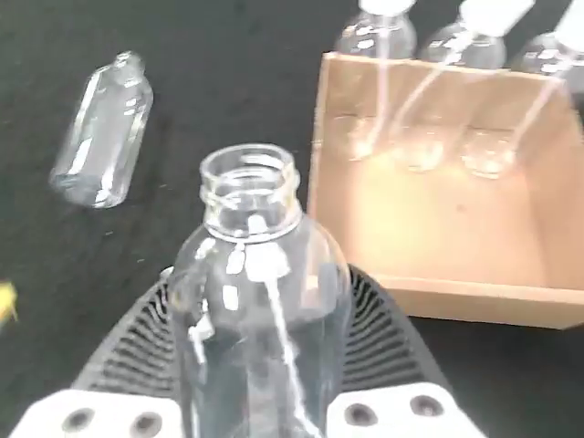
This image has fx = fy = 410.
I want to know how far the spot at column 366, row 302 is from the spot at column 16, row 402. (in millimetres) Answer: About 209 millimetres.
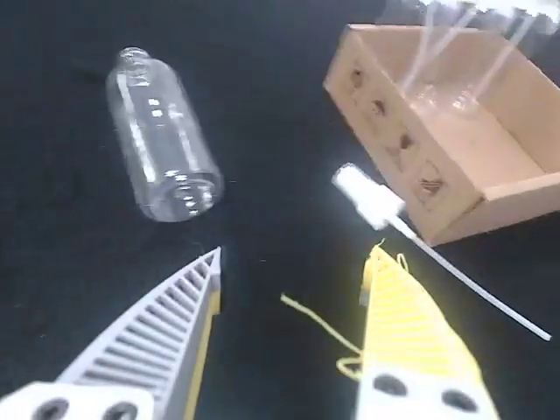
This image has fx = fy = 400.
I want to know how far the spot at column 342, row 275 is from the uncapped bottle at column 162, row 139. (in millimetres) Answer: About 120 millimetres.
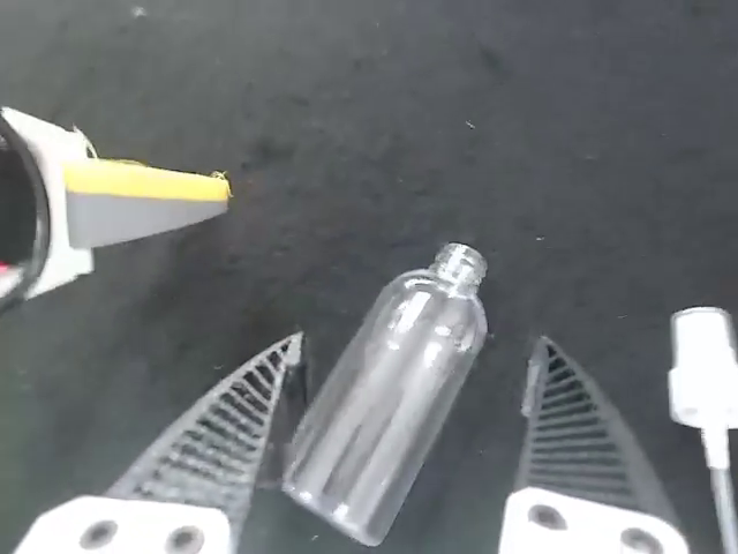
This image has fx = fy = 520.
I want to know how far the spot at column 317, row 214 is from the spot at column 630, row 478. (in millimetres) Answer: About 182 millimetres.
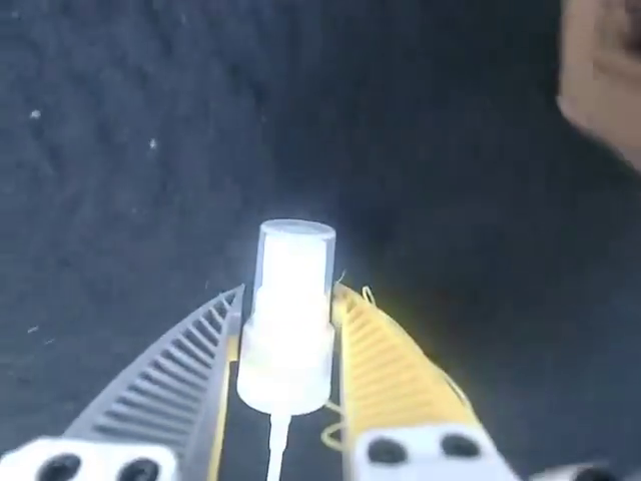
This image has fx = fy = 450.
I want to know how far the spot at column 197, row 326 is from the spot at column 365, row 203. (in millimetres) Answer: About 63 millimetres.
